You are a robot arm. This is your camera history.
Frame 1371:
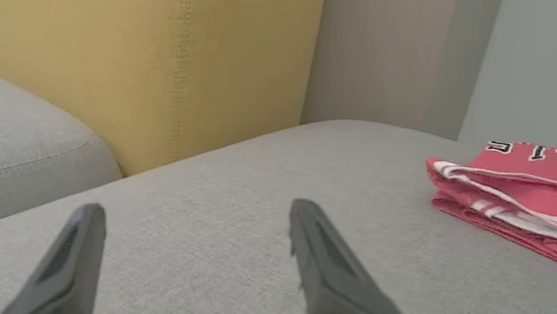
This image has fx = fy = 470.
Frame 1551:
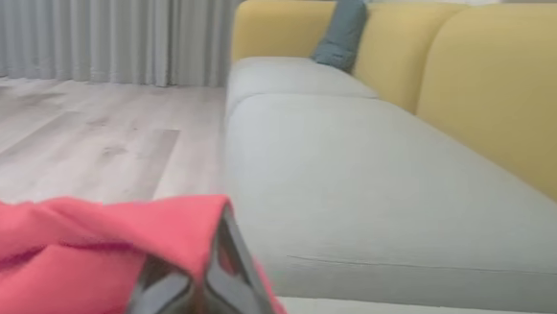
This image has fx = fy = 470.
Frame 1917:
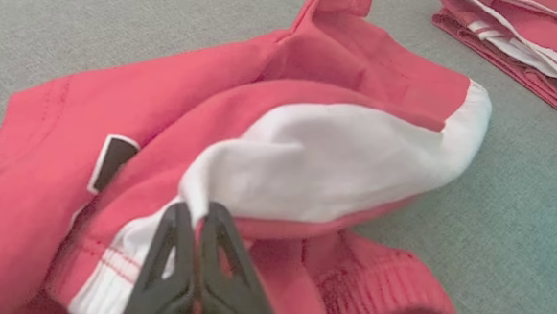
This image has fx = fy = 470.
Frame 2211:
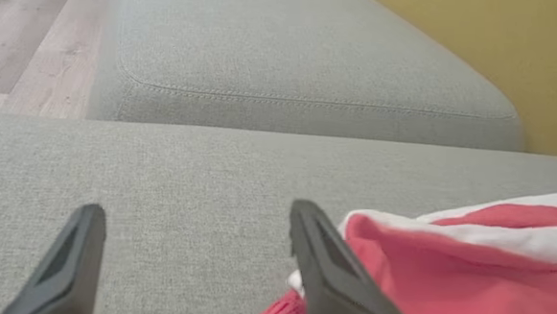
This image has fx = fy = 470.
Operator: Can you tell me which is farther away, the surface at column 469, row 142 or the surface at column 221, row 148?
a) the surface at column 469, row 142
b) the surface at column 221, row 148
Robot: a
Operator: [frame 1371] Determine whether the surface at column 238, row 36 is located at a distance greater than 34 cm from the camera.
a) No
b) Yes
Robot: b
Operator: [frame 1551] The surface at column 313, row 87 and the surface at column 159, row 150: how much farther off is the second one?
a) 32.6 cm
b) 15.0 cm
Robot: a
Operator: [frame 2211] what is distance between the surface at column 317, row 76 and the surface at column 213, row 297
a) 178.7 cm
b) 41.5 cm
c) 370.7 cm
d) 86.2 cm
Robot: b
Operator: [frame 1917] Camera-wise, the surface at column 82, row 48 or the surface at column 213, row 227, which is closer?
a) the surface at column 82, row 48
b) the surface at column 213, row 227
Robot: b
